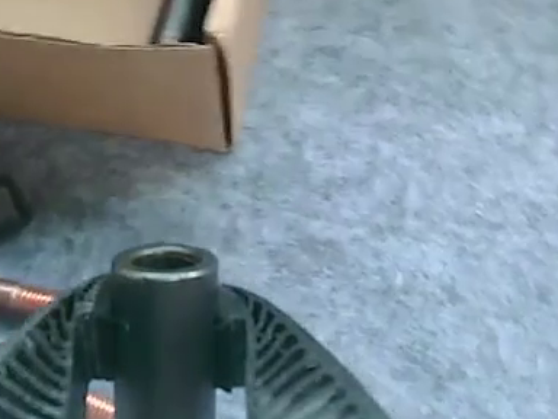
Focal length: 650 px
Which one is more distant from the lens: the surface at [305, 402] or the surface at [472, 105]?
The surface at [472, 105]
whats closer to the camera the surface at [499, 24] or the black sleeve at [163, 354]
The black sleeve at [163, 354]
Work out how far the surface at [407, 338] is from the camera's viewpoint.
198 mm
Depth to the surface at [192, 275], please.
112 mm
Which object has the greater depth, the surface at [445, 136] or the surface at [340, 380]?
The surface at [445, 136]
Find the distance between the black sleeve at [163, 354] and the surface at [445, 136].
139 mm
